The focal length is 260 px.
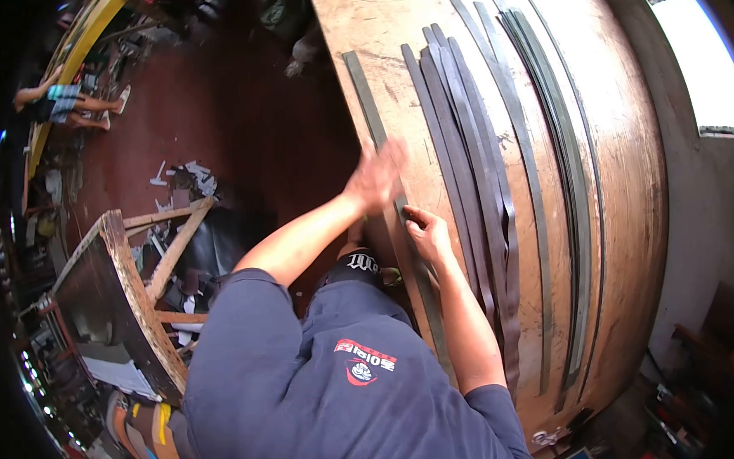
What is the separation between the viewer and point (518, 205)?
1.760 ft

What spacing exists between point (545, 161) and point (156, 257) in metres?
2.367

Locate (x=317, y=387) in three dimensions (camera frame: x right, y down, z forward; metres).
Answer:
(-0.044, 0.133, 0.182)

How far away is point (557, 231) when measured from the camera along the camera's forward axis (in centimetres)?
55.6

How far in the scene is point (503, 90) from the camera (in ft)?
1.580

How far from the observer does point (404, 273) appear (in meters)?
0.579

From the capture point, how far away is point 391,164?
0.475 m

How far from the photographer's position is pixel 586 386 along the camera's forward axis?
801mm

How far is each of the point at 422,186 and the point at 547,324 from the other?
0.594 metres

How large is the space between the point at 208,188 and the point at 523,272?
5.483ft

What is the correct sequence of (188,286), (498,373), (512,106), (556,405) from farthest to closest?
(188,286) > (556,405) > (512,106) > (498,373)

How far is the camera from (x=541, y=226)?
551 mm

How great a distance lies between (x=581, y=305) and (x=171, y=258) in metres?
1.621

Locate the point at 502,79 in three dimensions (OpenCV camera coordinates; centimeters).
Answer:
(32.2, -36.6, 47.3)

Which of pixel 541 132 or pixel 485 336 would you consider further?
pixel 541 132

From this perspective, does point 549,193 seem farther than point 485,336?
Yes

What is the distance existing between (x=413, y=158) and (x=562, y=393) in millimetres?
1287

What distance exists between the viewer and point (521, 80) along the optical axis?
47.7 cm

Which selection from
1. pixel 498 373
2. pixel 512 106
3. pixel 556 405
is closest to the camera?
pixel 498 373

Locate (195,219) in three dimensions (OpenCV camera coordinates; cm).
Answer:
(-88.2, -5.4, 108.7)

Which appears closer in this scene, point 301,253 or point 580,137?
point 301,253

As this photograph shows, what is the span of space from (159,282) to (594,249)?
1.591 metres

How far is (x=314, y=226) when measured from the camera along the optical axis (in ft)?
1.364
